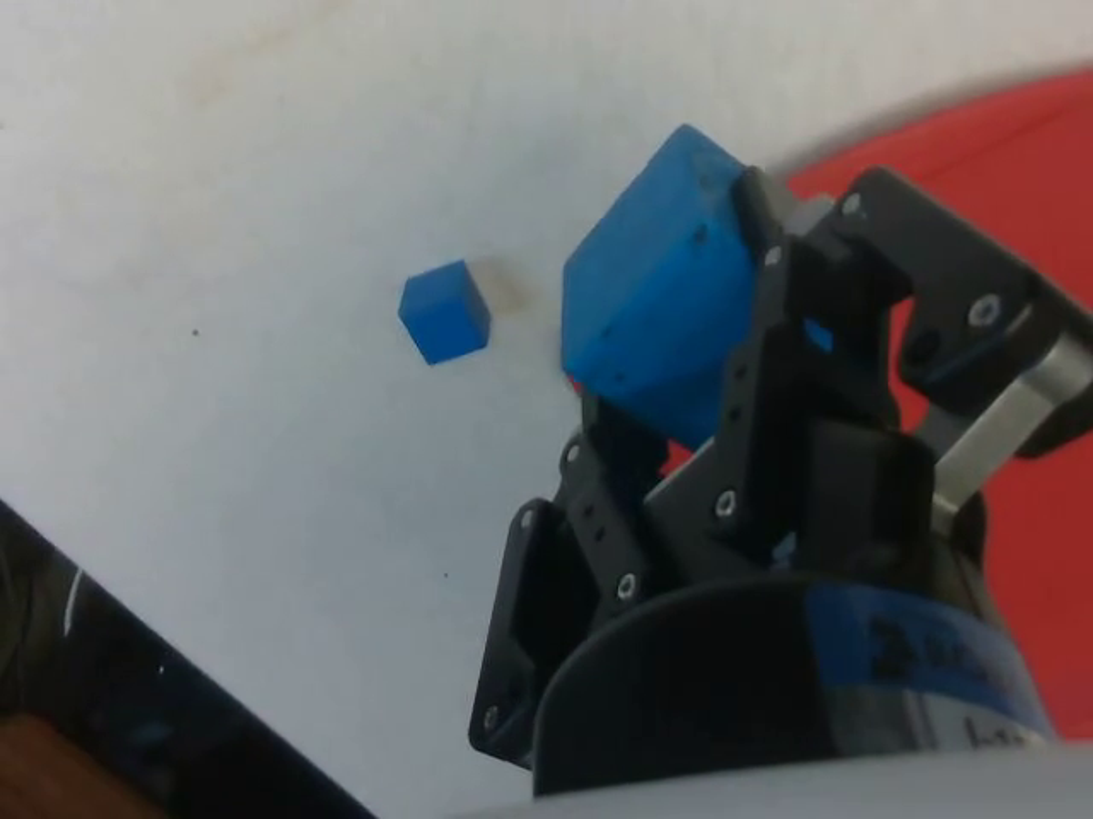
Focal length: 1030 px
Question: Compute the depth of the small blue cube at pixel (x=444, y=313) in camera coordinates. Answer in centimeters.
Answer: 43 centimeters

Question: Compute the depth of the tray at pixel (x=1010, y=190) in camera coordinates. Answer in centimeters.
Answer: 41 centimeters

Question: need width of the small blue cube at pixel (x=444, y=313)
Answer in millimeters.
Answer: 35 millimeters

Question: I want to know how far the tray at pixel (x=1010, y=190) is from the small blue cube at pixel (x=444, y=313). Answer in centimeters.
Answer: 23 centimeters

